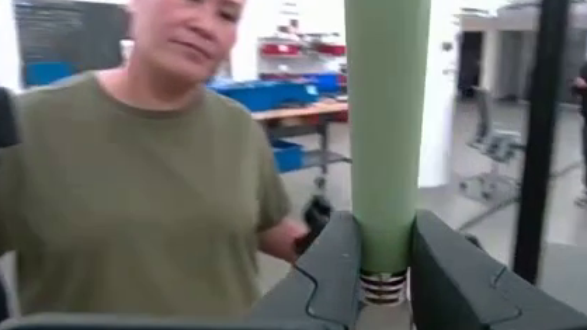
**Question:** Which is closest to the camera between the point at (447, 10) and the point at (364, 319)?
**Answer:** The point at (364, 319)

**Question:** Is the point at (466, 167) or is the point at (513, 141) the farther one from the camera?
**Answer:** The point at (466, 167)

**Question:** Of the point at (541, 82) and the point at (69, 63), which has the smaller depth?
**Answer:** The point at (541, 82)

